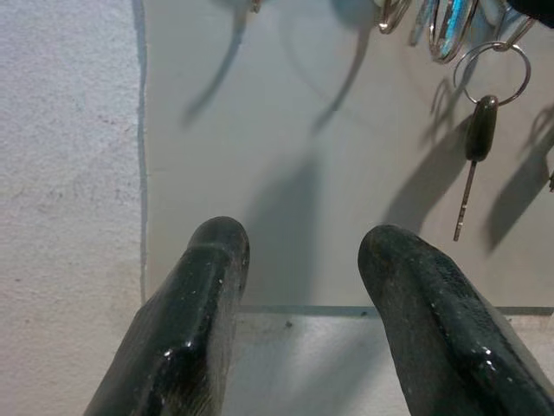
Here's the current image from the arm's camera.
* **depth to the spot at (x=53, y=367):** 22.3 cm
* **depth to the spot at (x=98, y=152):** 17.8 cm
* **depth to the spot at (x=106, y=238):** 19.5 cm
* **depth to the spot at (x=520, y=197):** 21.7 cm
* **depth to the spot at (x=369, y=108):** 18.4 cm
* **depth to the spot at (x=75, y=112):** 17.0 cm
